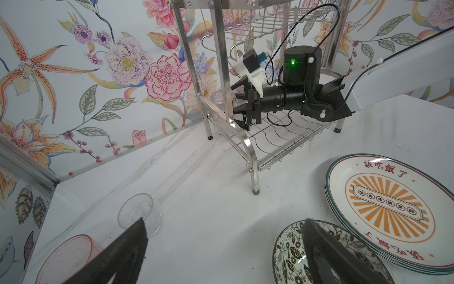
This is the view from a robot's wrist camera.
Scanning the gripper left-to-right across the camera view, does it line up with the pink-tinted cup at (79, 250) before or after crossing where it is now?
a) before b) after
a
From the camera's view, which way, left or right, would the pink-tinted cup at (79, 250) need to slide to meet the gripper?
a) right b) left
a
